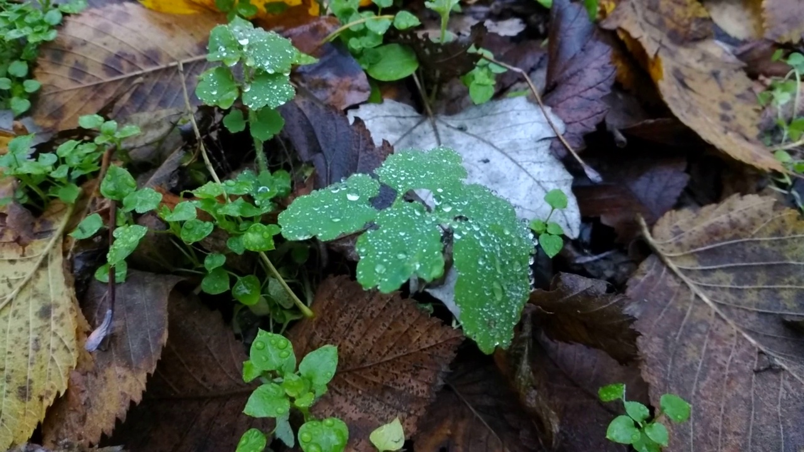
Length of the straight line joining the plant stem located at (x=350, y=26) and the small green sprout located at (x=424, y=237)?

about 11.6 cm

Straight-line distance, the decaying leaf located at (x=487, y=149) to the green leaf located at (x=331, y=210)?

about 8.5 cm

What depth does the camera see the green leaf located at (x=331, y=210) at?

about 19.4 cm

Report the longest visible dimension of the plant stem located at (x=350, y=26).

about 3.0 cm

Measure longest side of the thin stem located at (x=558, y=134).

about 6.3 cm

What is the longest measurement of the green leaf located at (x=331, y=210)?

about 2.9 cm

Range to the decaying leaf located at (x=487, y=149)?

about 25.9 cm

